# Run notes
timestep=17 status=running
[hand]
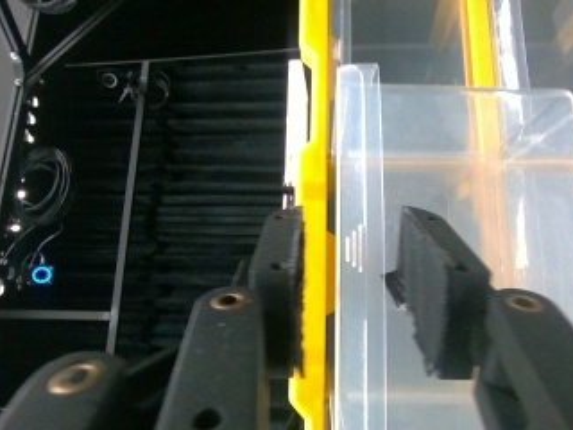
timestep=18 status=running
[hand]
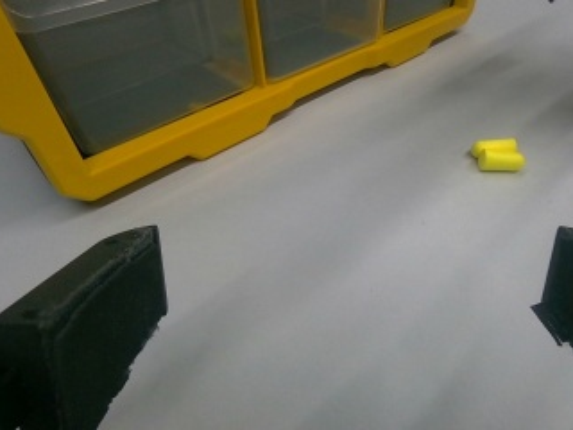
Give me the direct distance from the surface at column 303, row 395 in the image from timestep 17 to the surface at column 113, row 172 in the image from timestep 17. 2.26 m
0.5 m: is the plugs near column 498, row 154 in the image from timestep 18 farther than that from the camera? No
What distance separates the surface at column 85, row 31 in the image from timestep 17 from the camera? 1.45 m
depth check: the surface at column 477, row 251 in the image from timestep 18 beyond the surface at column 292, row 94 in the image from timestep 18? No
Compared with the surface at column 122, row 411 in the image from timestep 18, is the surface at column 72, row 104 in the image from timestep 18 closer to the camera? No
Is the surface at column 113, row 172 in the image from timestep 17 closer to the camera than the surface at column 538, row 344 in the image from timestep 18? No
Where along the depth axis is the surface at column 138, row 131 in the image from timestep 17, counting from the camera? 2.20 m
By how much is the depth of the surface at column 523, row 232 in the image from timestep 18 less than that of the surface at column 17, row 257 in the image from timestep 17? 1.30 m
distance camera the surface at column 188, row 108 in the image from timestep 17 2.22 m
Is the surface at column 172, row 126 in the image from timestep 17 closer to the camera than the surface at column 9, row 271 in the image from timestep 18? No
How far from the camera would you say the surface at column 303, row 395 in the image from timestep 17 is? 0.19 m
